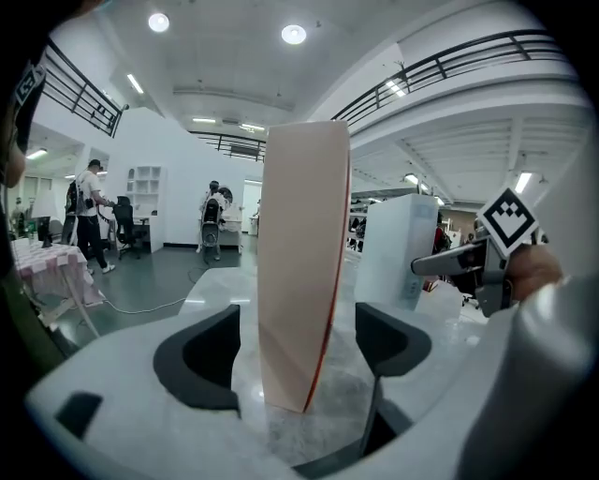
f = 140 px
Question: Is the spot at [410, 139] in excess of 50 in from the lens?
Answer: yes

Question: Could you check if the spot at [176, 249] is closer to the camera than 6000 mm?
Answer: yes

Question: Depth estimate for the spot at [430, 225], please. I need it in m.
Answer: 0.197 m

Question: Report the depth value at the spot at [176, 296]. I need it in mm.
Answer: 1232 mm

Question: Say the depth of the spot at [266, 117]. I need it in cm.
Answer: 567.8 cm

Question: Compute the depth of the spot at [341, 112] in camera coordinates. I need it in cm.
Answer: 272.7 cm

